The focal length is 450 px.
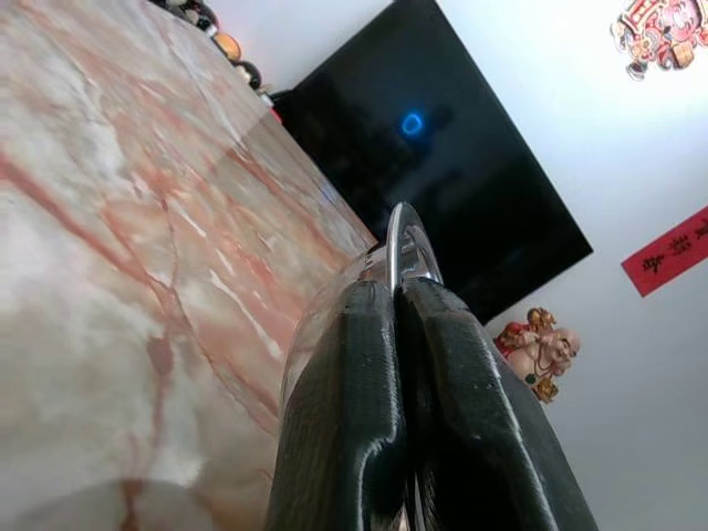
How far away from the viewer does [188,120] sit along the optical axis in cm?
45.0

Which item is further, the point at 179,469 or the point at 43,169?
the point at 43,169

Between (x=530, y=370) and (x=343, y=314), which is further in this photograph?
(x=530, y=370)

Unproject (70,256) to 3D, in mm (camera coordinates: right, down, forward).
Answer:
(-132, -7, 201)

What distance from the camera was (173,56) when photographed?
0.540 metres

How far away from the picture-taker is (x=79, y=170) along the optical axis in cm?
24.4

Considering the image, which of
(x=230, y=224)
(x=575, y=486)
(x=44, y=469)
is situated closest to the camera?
(x=575, y=486)

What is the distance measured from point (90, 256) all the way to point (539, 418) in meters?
0.217

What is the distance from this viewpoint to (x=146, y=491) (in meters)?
0.162

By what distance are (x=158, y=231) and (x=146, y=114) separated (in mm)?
156

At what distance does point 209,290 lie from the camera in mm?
282

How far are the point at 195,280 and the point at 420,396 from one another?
0.237 metres

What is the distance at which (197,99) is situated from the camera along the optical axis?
1.700 ft

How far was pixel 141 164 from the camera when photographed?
1.013 ft

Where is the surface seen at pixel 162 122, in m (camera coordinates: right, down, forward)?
(-0.175, -0.132, 0.388)

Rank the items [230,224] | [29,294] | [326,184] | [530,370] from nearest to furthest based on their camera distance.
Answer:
[29,294] → [230,224] → [326,184] → [530,370]

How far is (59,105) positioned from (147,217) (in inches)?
3.41

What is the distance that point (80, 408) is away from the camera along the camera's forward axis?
159mm

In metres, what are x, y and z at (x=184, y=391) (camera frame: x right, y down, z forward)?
(-0.083, 0.057, 0.209)

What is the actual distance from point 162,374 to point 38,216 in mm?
91

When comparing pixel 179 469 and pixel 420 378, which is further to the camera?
pixel 179 469

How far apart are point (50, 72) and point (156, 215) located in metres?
0.116

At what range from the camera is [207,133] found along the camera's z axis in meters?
0.472
